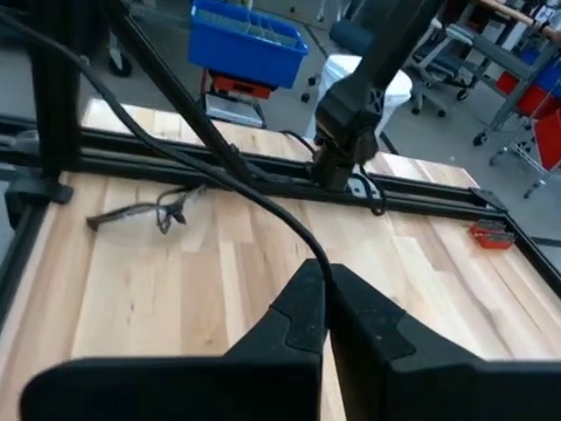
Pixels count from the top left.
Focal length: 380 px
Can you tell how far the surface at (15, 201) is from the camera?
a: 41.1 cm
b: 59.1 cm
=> a
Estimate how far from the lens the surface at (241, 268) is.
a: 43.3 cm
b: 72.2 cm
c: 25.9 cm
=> a
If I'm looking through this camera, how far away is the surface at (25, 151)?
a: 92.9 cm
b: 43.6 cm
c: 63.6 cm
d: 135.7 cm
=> b
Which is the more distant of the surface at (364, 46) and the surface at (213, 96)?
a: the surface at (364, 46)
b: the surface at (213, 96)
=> a
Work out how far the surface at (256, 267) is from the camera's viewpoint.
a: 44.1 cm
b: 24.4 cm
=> a
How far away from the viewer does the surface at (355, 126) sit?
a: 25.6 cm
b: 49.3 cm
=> b
